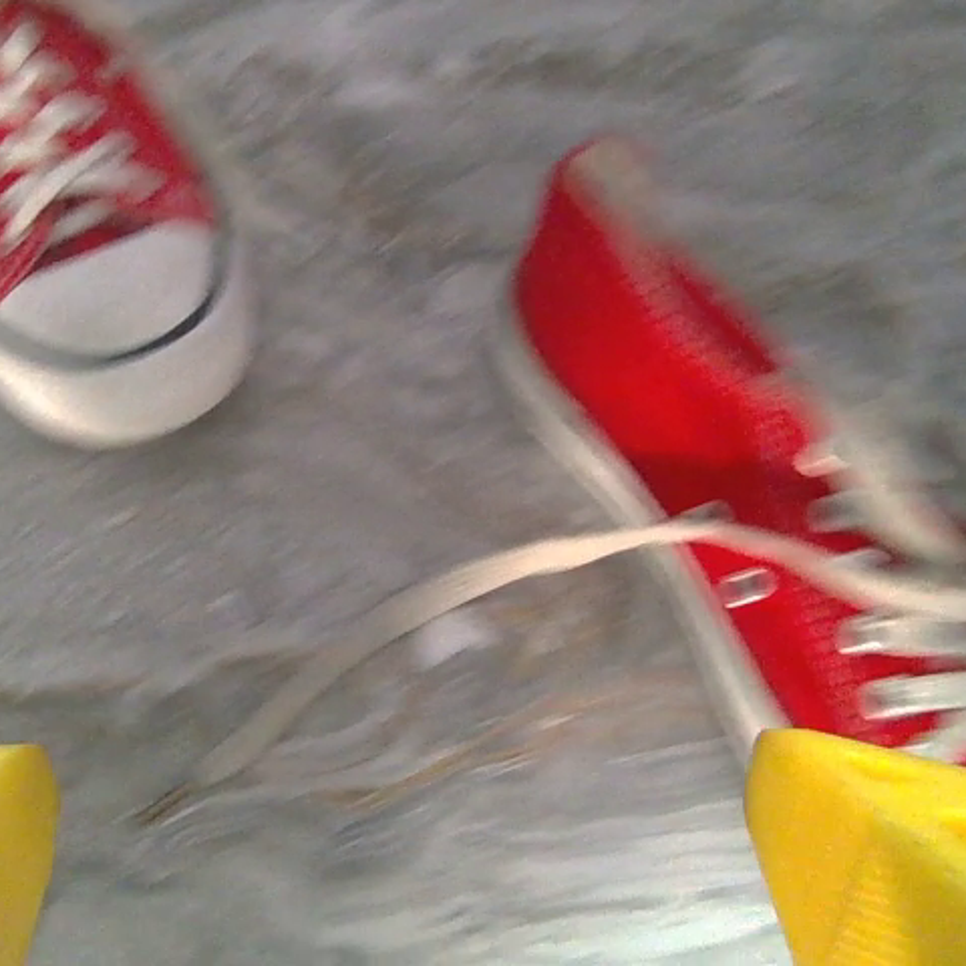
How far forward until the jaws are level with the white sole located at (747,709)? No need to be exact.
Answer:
9 centimetres forward.
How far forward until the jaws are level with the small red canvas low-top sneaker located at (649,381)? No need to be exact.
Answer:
13 centimetres forward.
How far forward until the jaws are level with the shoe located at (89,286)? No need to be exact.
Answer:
15 centimetres forward.
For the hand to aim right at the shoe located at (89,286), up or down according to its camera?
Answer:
Needs to go up.
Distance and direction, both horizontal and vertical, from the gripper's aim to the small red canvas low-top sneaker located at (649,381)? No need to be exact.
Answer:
Slide 7 centimetres right and 1 centimetre up.
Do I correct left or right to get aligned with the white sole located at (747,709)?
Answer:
Right, that's it.
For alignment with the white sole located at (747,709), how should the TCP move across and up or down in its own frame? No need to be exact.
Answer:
Shift 9 centimetres right and 7 centimetres down.
